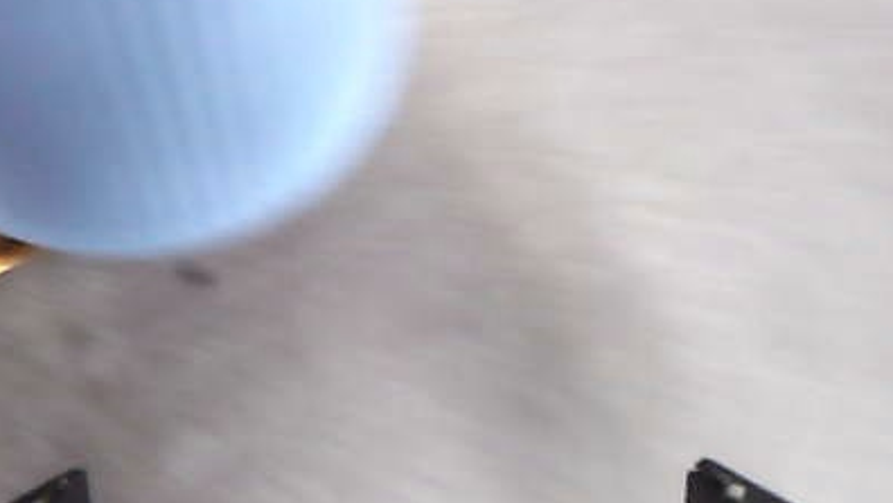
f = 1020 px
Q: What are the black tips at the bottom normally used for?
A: They are normally used to grasp and hold things.
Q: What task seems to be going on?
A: Unclear; the camera seems to be moving over a pale surface.
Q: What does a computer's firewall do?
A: It filters network traffic to block unwanted connections.
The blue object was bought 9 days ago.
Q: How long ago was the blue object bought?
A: It was bought 9 days ago.
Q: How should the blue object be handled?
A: Approach it slowly and use light pressure, since its material is unclear.
Q: Does reaching the spot at x=107, y=1 mean moving the hand left or right?
A: left
